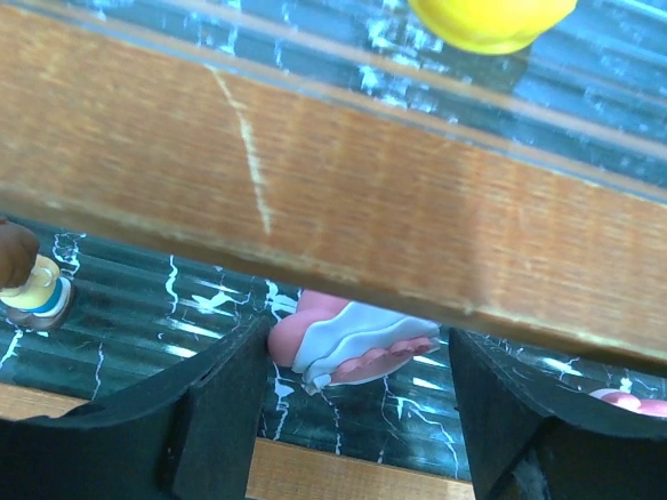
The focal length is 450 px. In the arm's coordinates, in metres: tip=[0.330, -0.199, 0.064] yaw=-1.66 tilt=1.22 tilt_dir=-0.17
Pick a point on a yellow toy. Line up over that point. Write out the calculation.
Yellow toy: at (491, 21)
Where the gripper would land: (361, 335)
Error right in the picture ≈ -0.004 m
Error up in the picture ≈ 0.020 m
Picture right, in the arm's axes = (cos(yaw), sin(yaw)) = (cos(-1.66), sin(-1.66)) = (-0.089, -0.996)
Picture up, in the arm's axes = (-sin(yaw), cos(yaw)) = (0.996, -0.089)
Move = error right × picture right + error up × picture up = -0.004 × (-0.089, -0.996) + 0.020 × (0.996, -0.089) = (0.020, 0.002) m
Target = tip + move = (0.330, -0.199) + (0.020, 0.002) = (0.350, -0.197) m
Distance to move = √(0.020² + 0.002²) = 0.02010 m
Already lined up (within 0.02 m)? 0.02010 ≥ 0.02, so no
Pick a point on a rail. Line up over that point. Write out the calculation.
Rail: at (343, 183)
Where the gripper would land: (361, 335)
Error right in the picture ≈ -0.022 m
Error up in the picture ≈ -0.006 m, after correcting for the viewing angle (in raw pixels, the point is above the landing spot)
Picture right, in the arm's axes = (cos(yaw), sin(yaw)) = (cos(-1.66), sin(-1.66)) = (-0.089, -0.996)
Picture up, in the arm's axes = (-sin(yaw), cos(yaw)) = (0.996, -0.089)
Move = error right × picture right + error up × picture up = -0.022 × (-0.089, -0.996) + (-0.006) × (0.996, -0.089) = (-0.004, 0.022) m
Target = tip + move = (0.330, -0.199) + (-0.004, 0.022) = (0.326, -0.177) m
Distance to move = √((-0.004)² + 0.022²) = 0.022 m
Already lined up (within 0.02 m)? 0.022 ≥ 0.02, so no
